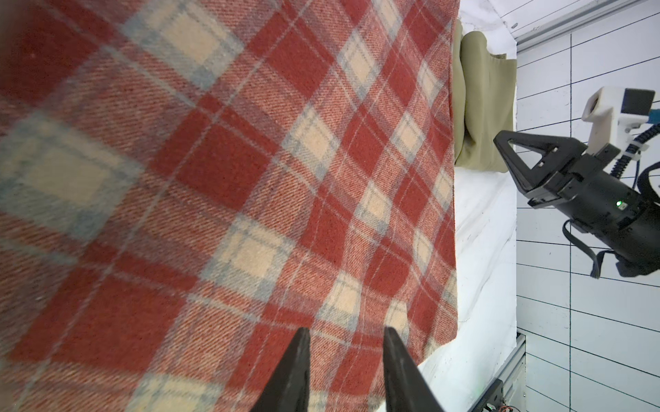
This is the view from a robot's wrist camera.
distance from camera to the spot at pixel (233, 200) (cm) ... 14.9
measured depth of the spot at pixel (259, 211) (cm) ... 15.8
estimated depth of the spot at pixel (161, 191) (cm) ... 12.7
